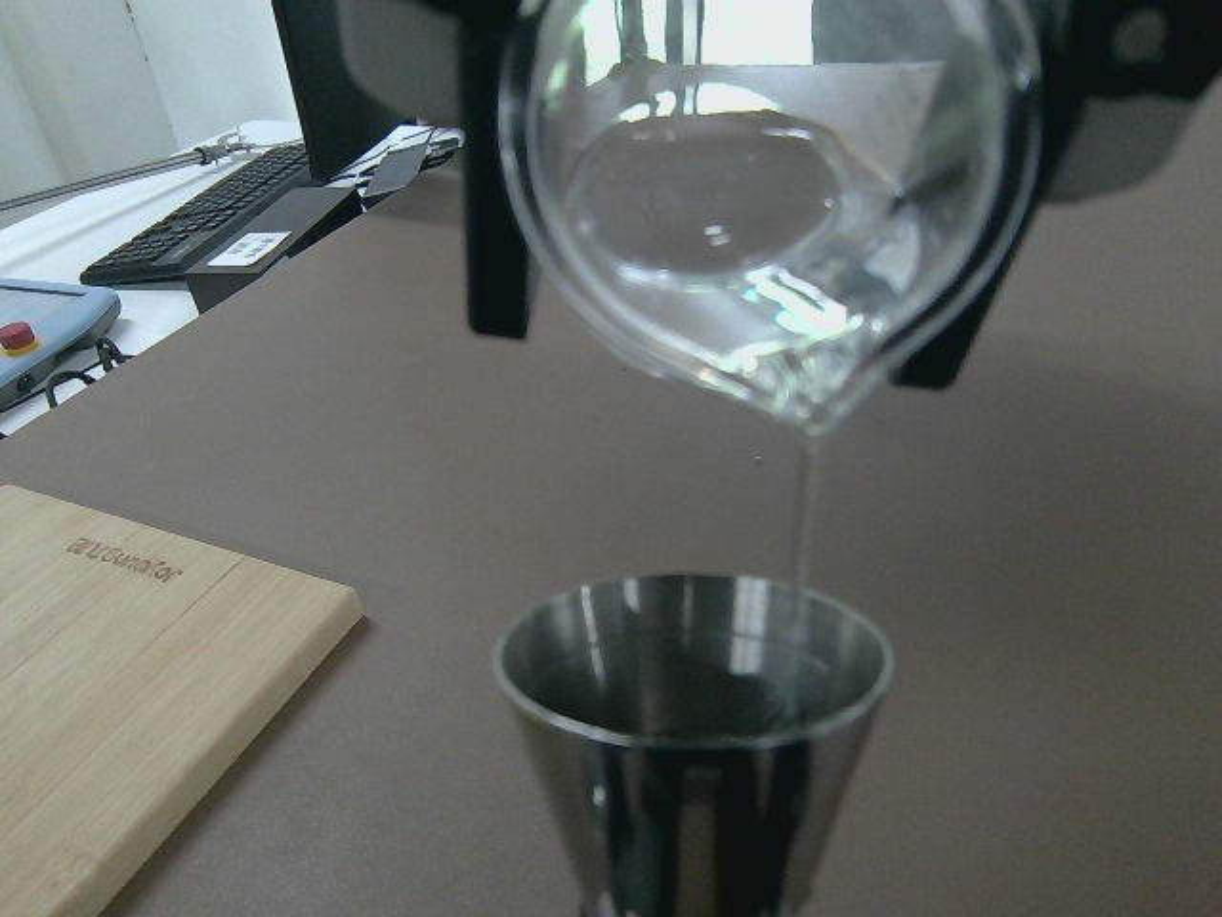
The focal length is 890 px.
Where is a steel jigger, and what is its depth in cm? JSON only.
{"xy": [699, 709], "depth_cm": 13.8}
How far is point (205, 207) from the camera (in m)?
1.12
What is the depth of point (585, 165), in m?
0.09
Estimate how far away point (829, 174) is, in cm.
9.3
